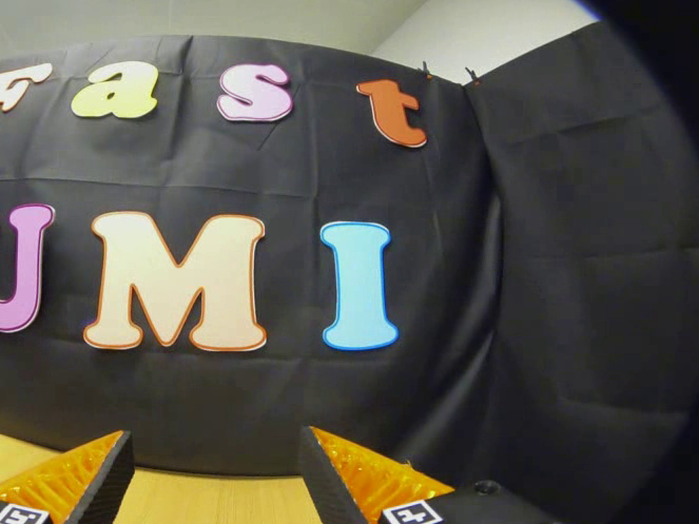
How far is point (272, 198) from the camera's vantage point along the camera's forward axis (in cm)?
70.8

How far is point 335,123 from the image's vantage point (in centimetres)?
82.5

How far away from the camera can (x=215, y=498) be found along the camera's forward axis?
1.575 feet

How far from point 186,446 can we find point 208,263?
45.0 centimetres

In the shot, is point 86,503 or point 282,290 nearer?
point 86,503

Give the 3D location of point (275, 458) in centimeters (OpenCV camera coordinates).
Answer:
(-12.3, 48.8, 61.6)

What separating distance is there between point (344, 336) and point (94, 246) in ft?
1.839

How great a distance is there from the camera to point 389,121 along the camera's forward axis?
2.957ft

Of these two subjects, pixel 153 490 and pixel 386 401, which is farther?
pixel 386 401

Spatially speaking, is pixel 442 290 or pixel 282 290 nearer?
pixel 282 290

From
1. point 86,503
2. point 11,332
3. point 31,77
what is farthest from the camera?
point 31,77

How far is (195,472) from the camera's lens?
547 mm

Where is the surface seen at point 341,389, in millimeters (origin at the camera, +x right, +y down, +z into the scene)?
(-2, 310, 692)

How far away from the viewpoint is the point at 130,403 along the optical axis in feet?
1.654

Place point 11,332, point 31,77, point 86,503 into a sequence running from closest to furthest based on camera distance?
1. point 86,503
2. point 11,332
3. point 31,77

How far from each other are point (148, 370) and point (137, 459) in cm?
25.0

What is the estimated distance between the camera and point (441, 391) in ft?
2.738

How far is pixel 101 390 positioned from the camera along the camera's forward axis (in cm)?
47.9

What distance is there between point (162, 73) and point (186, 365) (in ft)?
2.736

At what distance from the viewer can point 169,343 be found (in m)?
0.556

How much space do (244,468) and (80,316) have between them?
0.518 metres

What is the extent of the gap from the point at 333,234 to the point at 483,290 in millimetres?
479

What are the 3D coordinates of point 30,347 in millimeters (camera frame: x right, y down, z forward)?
(-603, 190, 411)
